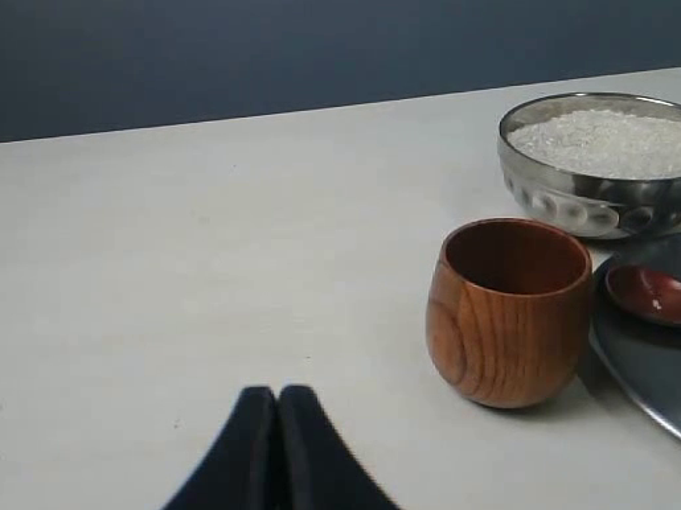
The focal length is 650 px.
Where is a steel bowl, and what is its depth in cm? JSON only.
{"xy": [595, 206], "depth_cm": 39.5}
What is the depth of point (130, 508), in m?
0.30
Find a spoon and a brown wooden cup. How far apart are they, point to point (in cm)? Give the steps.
Spoon: at (645, 292), depth: about 38.0 cm
Brown wooden cup: at (499, 357), depth: about 29.7 cm
Gap in the image plane: about 11.6 cm
Depth gap = 38.0 - 29.7 = 8.3 cm
Total distance = sqrt(gap in the image plane^2 + depth gap^2) = sqrt(11.6^2 + 8.3^2) = 14.3 cm
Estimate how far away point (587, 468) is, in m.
0.30
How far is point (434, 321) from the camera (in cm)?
32.1
